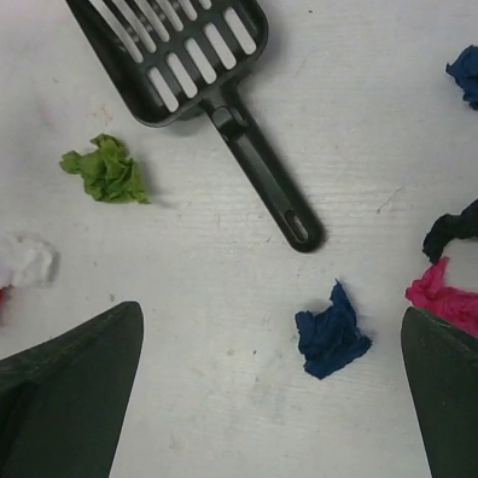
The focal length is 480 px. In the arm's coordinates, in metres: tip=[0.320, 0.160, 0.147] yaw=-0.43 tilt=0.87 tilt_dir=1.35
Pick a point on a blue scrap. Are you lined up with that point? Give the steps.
Blue scrap: pixel (331, 328)
Going straight down, the gripper lands at: (334, 281)
Error right in the image: about 0.001 m
Error up in the image: about -0.027 m
Image right, in the arm's axes = (cos(yaw), sin(yaw)) = (cos(-0.43), sin(-0.43)) = (0.909, -0.417)
Image up, in the arm's axes = (-sin(yaw), cos(yaw)) = (0.417, 0.909)
Move = error right * image right + error up * image up = 0.001 * (0.909, -0.417) + (-0.027) * (0.417, 0.909) = (-0.010, -0.025) m
Target = tip + move = (0.320, 0.160) + (-0.010, -0.025) = (0.310, 0.135) m
Length of the move = sqrt((-0.010)^2 + (-0.025)^2) = 0.027 m
Lined up (within 0.02 m)? 0.027 >= 0.02, so no
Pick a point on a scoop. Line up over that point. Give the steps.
Scoop: pixel (170, 34)
Going straight down, the gripper lands at: (334, 281)
Error right in the image: about -0.106 m
Error up in the image: about 0.160 m
Image right, in the arm's axes = (cos(yaw), sin(yaw)) = (cos(-0.43), sin(-0.43)) = (0.909, -0.417)
Image up, in the arm's axes = (-sin(yaw), cos(yaw)) = (0.417, 0.909)
Move = error right * image right + error up * image up = -0.106 * (0.909, -0.417) + 0.160 * (0.417, 0.909) = (-0.030, 0.190) m
Target = tip + move = (0.320, 0.160) + (-0.030, 0.190) = (0.290, 0.350) m
Length of the move = sqrt((-0.030)^2 + 0.190^2) = 0.192 m
Already lined up (within 0.02 m)? 0.192 >= 0.02, so no
